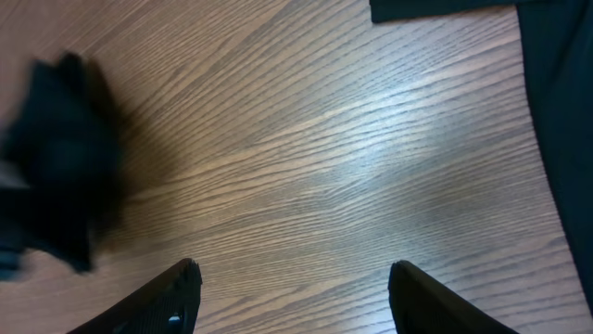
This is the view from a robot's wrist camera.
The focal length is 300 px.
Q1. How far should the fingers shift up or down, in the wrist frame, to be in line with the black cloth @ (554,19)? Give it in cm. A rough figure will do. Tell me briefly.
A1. 8 cm up relative to the gripper axis.

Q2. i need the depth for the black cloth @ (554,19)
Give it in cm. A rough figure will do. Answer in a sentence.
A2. The depth is 22 cm.

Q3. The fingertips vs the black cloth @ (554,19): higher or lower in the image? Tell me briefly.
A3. In the image, the fingertips appear lower than the black cloth @ (554,19).

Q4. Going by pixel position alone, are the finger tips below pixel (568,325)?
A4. No.

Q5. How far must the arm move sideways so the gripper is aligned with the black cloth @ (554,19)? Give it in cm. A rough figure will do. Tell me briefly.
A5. Approximately 19 cm right.

